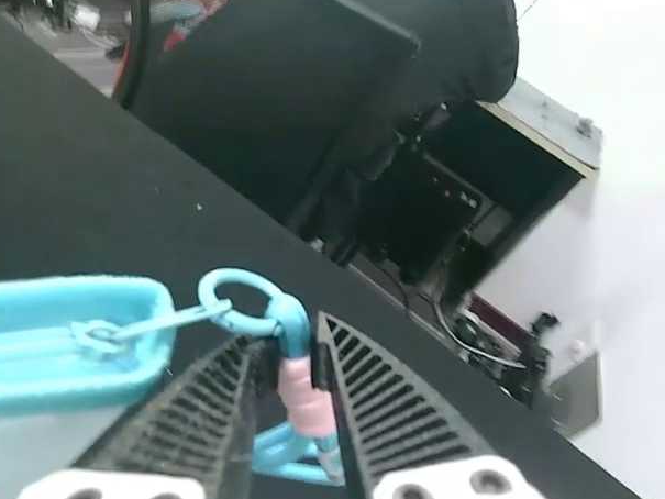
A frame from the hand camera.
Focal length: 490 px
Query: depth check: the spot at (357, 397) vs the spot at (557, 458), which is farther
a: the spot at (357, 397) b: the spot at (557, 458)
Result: b: the spot at (557, 458)
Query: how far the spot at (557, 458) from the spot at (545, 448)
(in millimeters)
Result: 13mm
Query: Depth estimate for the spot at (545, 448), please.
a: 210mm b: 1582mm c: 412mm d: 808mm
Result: c: 412mm
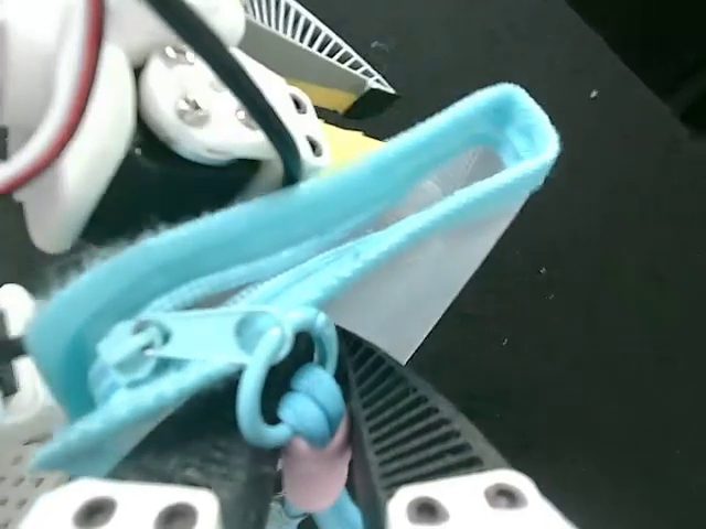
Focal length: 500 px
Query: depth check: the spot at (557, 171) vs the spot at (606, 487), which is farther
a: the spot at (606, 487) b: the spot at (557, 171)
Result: b: the spot at (557, 171)
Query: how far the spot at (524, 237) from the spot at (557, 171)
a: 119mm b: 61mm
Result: b: 61mm
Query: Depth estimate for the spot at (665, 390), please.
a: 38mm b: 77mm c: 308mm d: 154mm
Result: c: 308mm
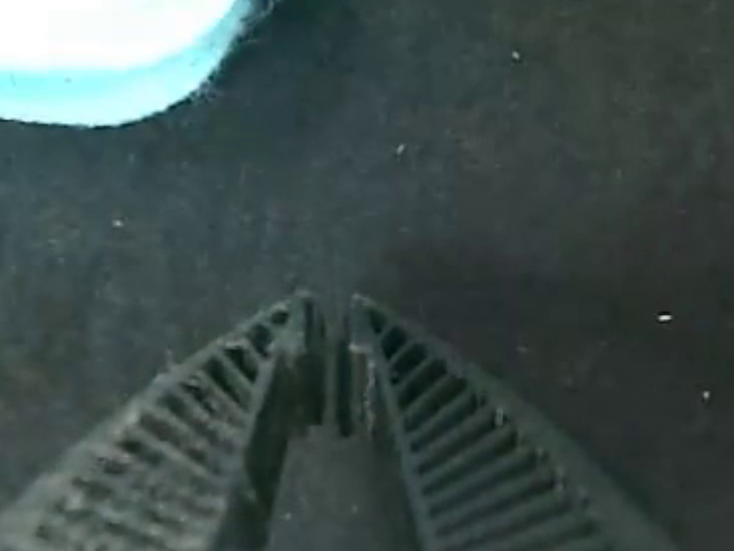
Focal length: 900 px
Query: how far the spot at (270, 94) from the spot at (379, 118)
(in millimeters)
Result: 17mm
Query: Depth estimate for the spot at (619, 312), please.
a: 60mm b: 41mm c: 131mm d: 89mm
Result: c: 131mm
